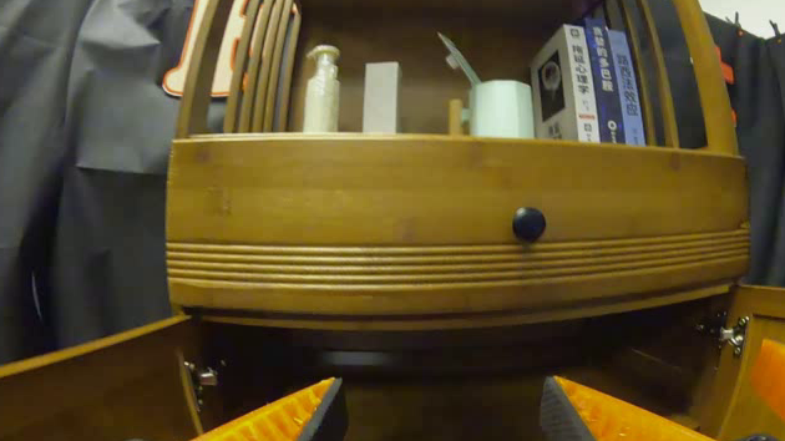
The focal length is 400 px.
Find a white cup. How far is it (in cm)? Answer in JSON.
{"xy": [500, 99], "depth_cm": 45.0}
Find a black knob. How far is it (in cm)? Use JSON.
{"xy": [527, 217], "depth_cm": 28.6}
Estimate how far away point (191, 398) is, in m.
0.24
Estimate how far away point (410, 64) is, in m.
0.66
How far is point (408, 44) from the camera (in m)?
0.66
